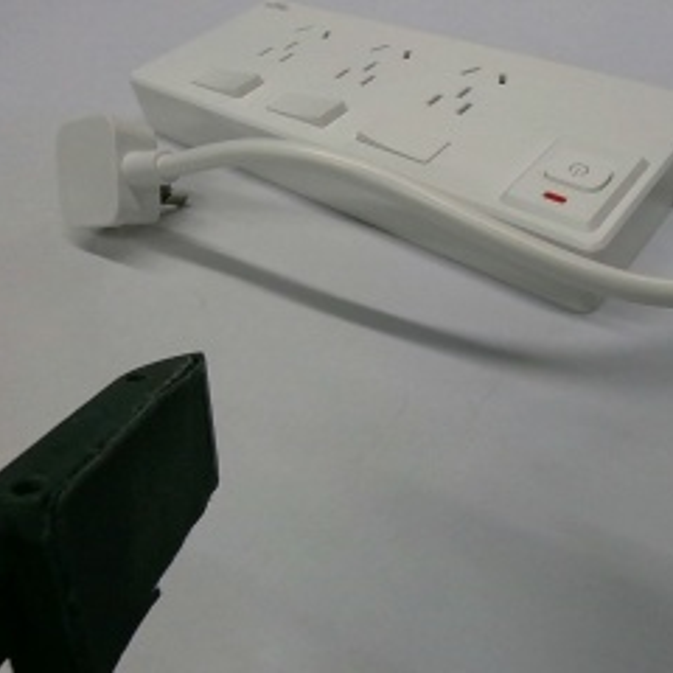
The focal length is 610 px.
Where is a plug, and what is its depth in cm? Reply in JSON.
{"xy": [110, 194], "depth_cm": 19.5}
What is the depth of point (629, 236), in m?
0.17
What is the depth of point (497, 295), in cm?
18.1
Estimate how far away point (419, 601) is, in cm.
12.6
